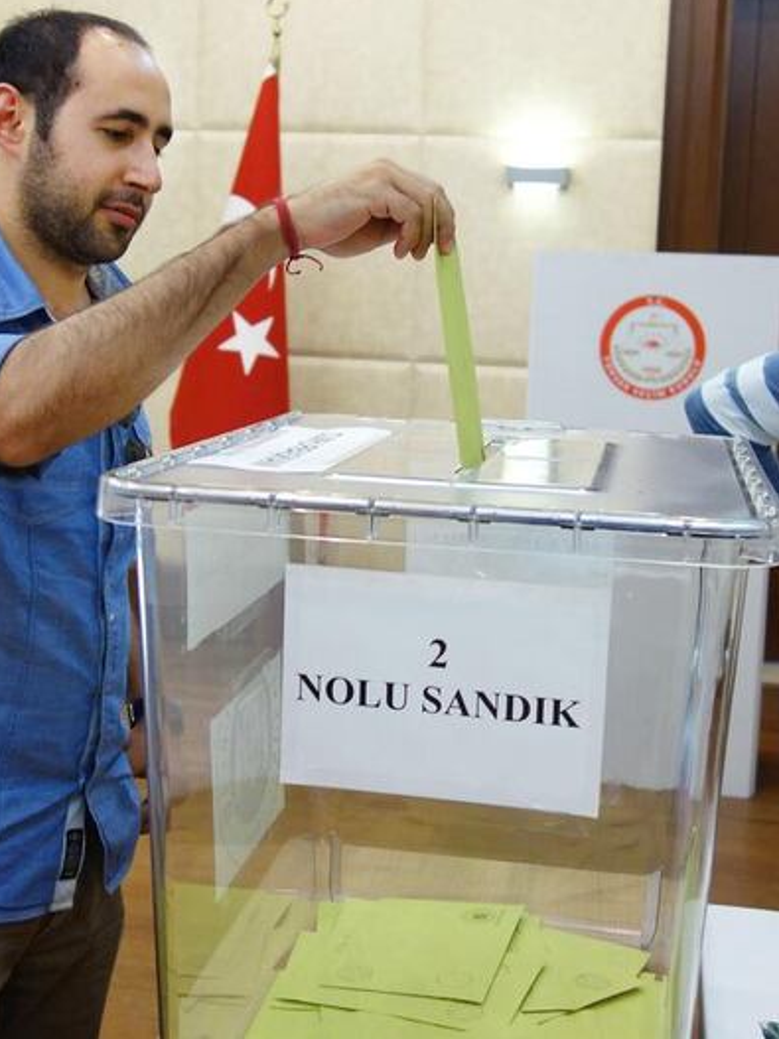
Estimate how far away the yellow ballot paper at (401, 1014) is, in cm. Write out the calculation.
Opposite edges: (271, 987), (516, 985)
Real span ≈ 11.1 cm
Span in pixels = sqrt((516 - 271)^2 + (987 - 985)^2) = 245 px
Focal length ≈ 1270 px
Depth = focal length * real span / span in pixels = 1270 * 11.1 / 245 = 57.5 cm
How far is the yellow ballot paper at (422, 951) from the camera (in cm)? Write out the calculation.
Opposite edges: (325, 933), (506, 953)
Real span ≈ 8.4 cm
Span in pixels = sqrt((506 - 325)^2 + (953 - 933)^2) = 182 px
Depth = focal length * real span / span in pixels = 1270 * 8.4 / 182 = 58.6 cm
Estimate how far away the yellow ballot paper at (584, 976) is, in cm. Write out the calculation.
Opposite edges: (522, 1012), (646, 957)
Real span ≈ 6.3 cm
Span in pixels = sqrt((646 - 522)^2 + (1012 - 957)^2) = 136 px
Depth = focal length * real span / span in pixels = 1270 * 6.3 / 136 = 58.8 cm
